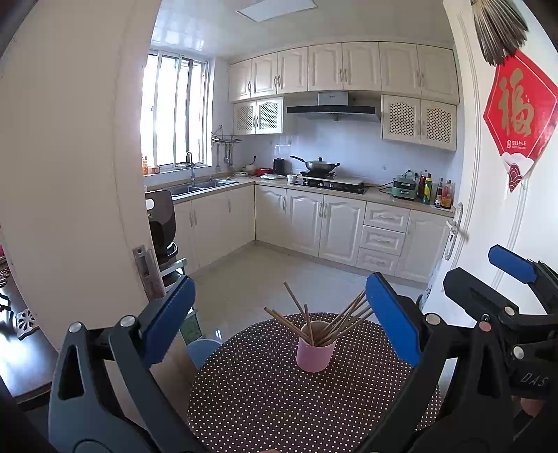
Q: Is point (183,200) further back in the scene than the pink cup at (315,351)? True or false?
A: true
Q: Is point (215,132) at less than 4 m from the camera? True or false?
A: true
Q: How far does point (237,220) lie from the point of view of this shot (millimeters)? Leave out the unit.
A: 2139
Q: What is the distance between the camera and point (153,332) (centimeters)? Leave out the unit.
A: 6.5
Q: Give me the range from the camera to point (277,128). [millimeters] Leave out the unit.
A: 2230
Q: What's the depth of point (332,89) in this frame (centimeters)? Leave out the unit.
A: 170.6
